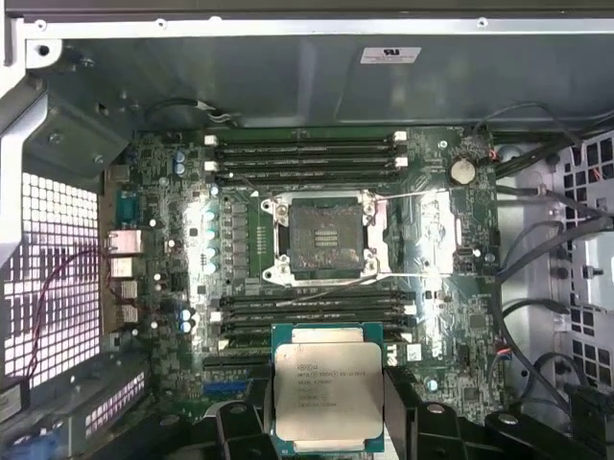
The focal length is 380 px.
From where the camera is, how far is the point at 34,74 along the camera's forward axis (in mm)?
163

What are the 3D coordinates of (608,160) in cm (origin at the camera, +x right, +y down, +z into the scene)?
(22.3, -5.5, 27.7)

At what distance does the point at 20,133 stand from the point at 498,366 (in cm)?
35.4

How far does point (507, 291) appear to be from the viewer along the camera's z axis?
0.325 metres

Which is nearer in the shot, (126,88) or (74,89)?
(74,89)

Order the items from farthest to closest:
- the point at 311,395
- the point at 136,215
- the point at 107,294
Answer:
1. the point at 136,215
2. the point at 107,294
3. the point at 311,395

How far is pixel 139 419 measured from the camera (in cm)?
25.9

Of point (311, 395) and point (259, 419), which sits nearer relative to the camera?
point (259, 419)

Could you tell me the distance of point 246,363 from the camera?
29.7 centimetres

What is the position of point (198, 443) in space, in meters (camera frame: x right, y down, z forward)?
(-0.028, 0.053, 0.096)

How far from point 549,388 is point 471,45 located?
0.257 meters

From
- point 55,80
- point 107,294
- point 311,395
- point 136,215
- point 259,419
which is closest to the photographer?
point 259,419

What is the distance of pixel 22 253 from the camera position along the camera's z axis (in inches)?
7.44

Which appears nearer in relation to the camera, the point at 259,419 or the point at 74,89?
the point at 259,419

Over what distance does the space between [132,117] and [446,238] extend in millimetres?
255

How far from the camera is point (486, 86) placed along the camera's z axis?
0.244 meters

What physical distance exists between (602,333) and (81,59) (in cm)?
38.8

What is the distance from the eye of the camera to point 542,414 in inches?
12.42

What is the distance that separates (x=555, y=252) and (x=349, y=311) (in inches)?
7.51

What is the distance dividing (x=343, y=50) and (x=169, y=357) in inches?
10.04

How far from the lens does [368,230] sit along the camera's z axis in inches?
11.95

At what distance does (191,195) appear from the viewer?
0.307 metres

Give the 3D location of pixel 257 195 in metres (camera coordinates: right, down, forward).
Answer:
(-0.040, -0.032, 0.308)
